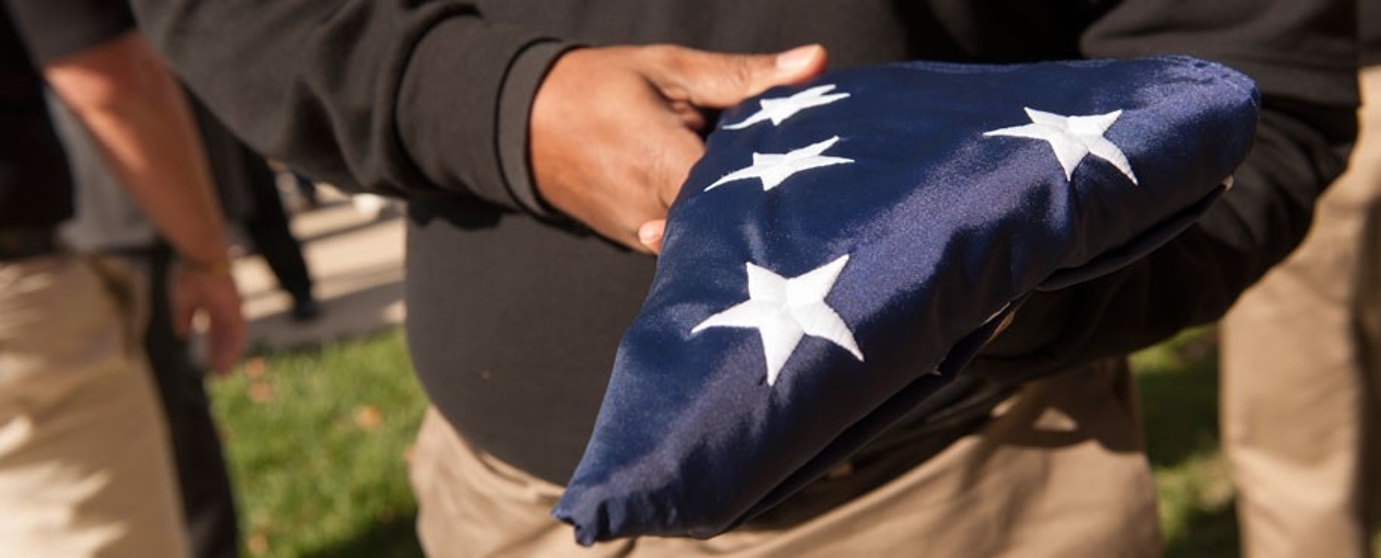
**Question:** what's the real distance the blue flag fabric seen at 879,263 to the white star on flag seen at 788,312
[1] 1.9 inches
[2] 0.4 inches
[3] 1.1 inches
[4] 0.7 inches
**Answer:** [1] 1.9 inches

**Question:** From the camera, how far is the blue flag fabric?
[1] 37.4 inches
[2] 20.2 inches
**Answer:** [1] 37.4 inches

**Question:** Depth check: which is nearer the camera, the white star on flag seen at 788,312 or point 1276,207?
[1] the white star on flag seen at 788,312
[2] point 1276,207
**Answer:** [1] the white star on flag seen at 788,312

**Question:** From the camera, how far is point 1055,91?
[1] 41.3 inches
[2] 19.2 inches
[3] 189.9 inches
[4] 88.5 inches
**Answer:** [1] 41.3 inches

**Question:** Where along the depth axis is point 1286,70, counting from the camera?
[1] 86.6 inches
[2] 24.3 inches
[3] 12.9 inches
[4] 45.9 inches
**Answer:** [4] 45.9 inches

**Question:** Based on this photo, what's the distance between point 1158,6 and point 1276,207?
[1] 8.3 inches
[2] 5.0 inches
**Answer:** [2] 5.0 inches

